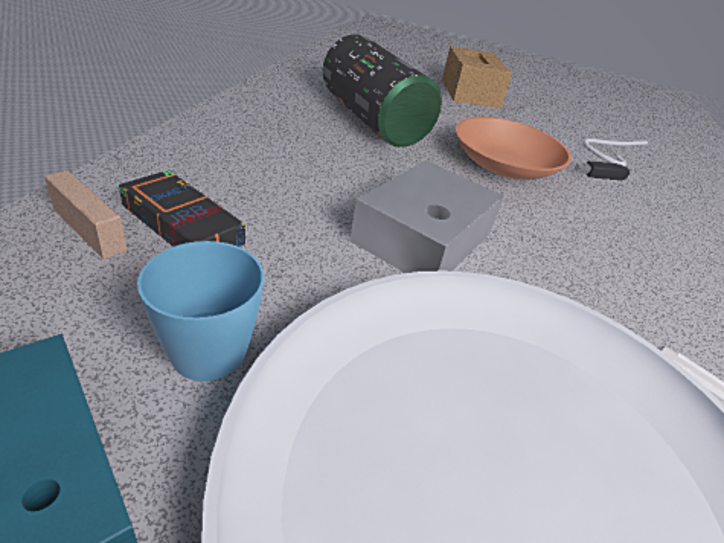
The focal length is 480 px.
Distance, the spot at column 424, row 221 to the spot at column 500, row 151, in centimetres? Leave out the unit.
21.3
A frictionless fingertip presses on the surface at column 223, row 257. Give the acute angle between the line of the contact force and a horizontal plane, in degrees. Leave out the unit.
6
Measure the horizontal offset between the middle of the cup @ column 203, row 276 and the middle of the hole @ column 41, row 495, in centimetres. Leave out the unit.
8.6
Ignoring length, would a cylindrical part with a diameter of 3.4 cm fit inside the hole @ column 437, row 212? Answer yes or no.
no
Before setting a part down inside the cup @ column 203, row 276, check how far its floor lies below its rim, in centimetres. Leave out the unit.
3.8
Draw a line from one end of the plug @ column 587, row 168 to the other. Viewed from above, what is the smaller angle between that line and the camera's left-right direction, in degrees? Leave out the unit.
5
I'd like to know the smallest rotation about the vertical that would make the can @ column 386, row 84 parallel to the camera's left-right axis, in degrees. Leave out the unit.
62
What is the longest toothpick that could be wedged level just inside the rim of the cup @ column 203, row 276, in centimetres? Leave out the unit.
4.6
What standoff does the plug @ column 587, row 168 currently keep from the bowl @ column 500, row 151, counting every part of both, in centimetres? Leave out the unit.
2.3
